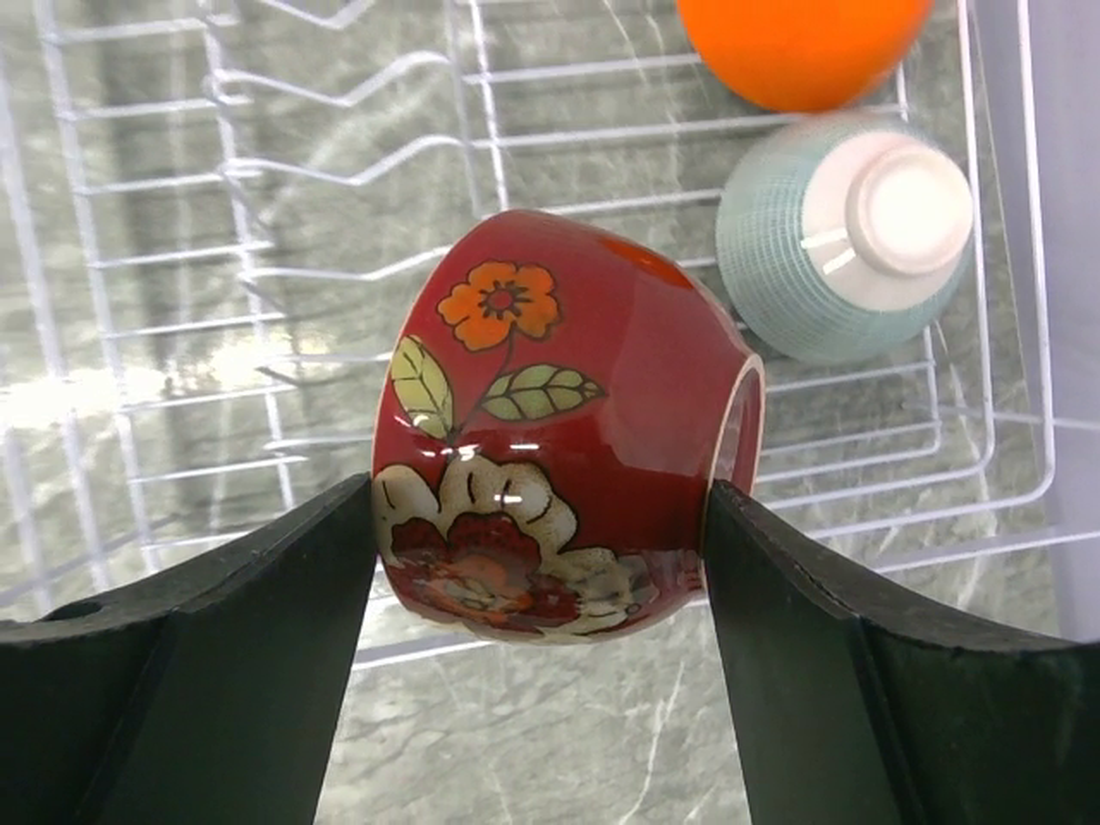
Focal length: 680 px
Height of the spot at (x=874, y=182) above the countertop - 7.7 cm
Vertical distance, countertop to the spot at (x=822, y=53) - 5.1 cm
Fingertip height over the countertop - 17.3 cm
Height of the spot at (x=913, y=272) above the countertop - 8.0 cm
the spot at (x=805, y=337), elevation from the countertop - 4.5 cm
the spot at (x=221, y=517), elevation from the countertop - 0.0 cm
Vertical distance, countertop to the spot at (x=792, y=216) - 6.0 cm
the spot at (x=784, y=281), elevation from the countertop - 5.4 cm
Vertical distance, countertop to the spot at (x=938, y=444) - 0.0 cm
